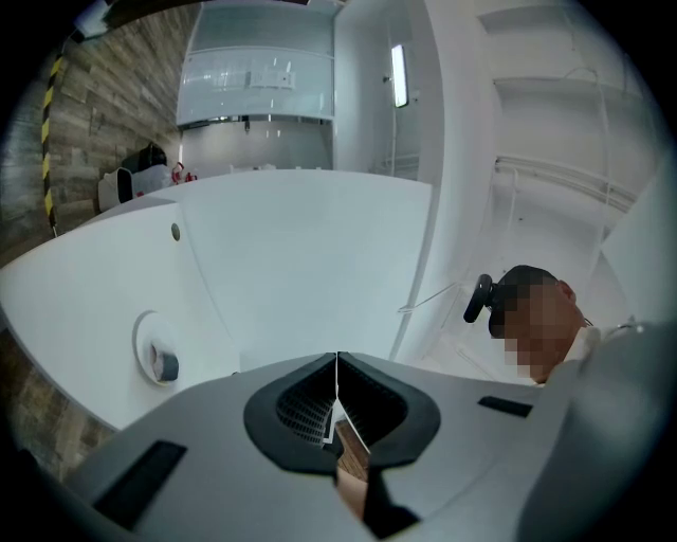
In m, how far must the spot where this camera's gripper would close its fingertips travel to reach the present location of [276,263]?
0.681

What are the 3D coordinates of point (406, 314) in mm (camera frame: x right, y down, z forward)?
(675, 438, 1499)

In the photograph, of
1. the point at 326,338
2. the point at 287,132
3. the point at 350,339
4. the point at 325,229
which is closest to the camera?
the point at 325,229

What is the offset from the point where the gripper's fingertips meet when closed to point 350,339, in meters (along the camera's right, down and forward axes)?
(0.085, 0.500, 1.125)

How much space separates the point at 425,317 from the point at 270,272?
67.59 inches

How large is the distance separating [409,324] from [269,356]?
135.4 cm

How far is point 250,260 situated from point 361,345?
116.8 cm

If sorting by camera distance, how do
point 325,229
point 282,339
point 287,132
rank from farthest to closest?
point 287,132, point 282,339, point 325,229

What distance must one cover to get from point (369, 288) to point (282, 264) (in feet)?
2.007

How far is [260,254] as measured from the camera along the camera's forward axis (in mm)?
663

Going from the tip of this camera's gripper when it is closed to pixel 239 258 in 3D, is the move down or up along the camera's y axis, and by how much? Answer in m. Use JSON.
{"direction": "up", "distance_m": 0.107}

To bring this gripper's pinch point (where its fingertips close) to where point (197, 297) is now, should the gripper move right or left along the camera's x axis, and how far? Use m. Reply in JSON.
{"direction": "left", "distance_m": 0.555}

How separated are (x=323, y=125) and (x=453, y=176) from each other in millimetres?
2568

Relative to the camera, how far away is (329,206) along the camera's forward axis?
72.5cm

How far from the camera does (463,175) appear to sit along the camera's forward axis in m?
1.051

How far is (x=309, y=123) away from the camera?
7.143 feet

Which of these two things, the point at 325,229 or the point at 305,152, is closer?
the point at 325,229

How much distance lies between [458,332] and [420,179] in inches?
85.94

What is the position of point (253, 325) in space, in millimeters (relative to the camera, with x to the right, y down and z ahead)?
(-466, 295, 782)

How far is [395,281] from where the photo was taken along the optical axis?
119.1 cm

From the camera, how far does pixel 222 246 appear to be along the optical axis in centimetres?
57.1

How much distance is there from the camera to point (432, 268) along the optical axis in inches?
51.40

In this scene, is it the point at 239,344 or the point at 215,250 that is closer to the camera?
the point at 215,250

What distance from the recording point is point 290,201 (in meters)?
0.633

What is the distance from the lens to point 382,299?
1208mm

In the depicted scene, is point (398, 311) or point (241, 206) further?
point (398, 311)

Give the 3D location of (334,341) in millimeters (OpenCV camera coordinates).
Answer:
(-34, 533, 1151)
